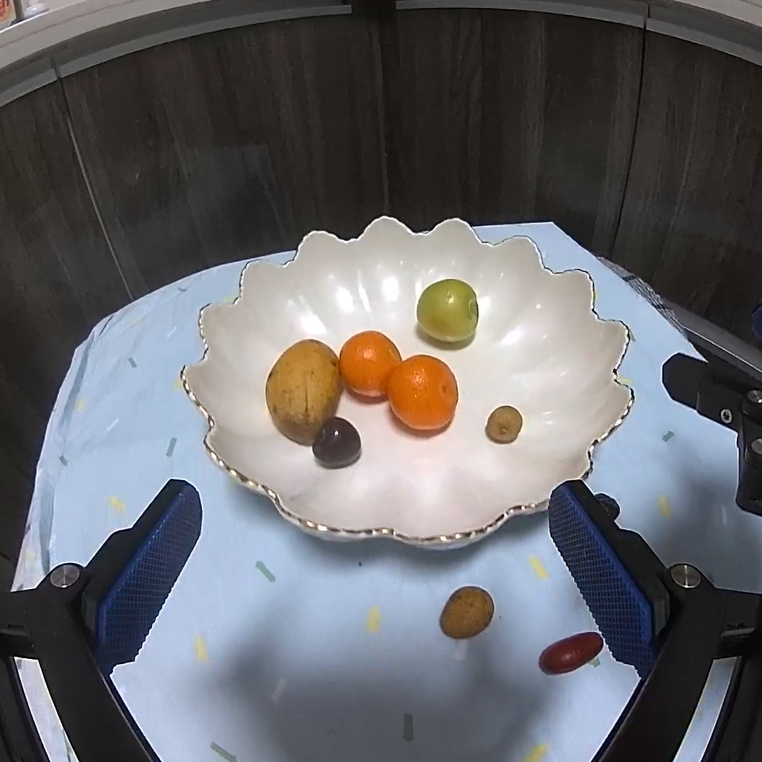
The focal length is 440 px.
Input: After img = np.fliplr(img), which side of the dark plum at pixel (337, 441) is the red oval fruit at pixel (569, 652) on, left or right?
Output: left
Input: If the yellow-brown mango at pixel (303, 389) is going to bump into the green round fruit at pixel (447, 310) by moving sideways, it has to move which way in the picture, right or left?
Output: right
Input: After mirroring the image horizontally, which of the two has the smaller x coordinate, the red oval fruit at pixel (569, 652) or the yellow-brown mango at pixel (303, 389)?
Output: the red oval fruit
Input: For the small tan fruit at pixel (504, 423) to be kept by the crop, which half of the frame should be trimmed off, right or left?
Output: left
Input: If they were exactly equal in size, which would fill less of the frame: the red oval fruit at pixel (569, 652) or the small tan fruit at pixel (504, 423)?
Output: the small tan fruit
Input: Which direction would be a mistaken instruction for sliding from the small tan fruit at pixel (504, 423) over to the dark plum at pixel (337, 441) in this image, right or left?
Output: right
